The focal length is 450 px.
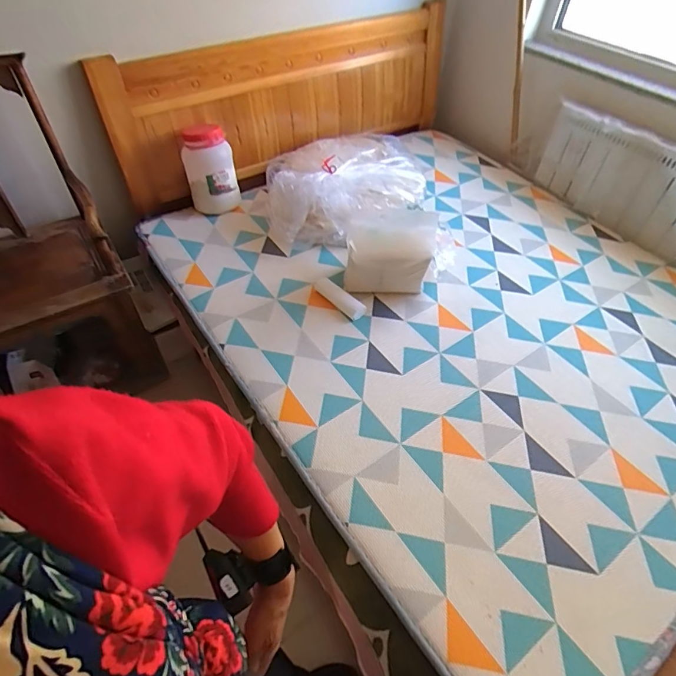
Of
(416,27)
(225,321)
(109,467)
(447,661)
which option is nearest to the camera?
(109,467)

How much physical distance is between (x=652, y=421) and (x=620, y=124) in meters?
1.071

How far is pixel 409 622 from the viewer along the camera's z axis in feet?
2.801

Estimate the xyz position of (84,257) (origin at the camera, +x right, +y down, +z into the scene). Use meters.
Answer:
(-0.796, -0.254, 1.411)

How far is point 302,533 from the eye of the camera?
1274mm

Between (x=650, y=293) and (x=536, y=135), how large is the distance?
0.774 m

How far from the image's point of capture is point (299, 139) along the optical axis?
182.7cm

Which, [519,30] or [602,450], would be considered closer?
[602,450]

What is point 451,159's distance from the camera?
1929 millimetres

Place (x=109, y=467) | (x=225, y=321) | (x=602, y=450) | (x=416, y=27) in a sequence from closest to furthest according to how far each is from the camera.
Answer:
(x=109, y=467)
(x=602, y=450)
(x=225, y=321)
(x=416, y=27)

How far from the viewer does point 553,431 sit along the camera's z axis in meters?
1.102

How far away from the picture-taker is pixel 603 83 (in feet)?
5.044

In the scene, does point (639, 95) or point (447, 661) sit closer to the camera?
point (447, 661)

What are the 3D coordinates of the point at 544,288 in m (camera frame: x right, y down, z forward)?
(0.666, -0.160, 1.444)

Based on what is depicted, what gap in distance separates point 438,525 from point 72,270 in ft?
4.174

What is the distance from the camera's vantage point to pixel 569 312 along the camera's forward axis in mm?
1366

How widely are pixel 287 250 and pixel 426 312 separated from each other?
1.683 feet

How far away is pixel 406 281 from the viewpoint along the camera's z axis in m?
1.355

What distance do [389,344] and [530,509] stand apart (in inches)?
21.28

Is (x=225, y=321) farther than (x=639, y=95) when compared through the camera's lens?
No

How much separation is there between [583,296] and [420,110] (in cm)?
122.2

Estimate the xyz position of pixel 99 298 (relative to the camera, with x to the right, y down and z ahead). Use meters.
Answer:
(-0.687, -0.113, 1.292)

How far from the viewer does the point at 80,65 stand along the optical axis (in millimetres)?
1235
